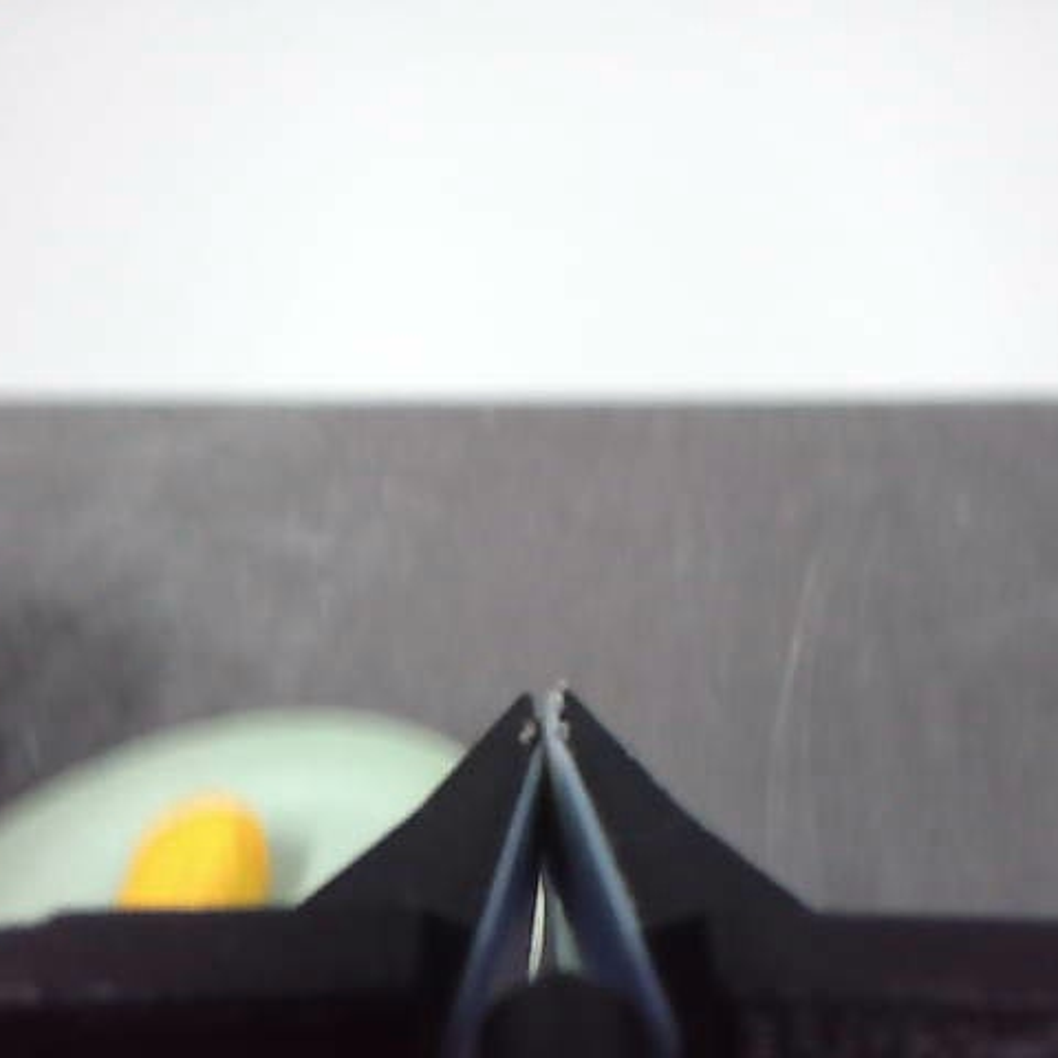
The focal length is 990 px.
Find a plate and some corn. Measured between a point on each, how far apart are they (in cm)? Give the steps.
Plate: at (23, 882), depth ≈ 34.5 cm
Corn: at (201, 854), depth ≈ 31.5 cm
Gap across the image ≈ 7.4 cm
Depth gap = 34.5 − 31.5 = 3.0 cm
Distance = √(gap across the image² + depth gap²) = √(7.4² + 3.0²) = 8.0 cm
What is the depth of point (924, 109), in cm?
69.3
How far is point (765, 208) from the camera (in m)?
0.740
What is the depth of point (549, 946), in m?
0.193
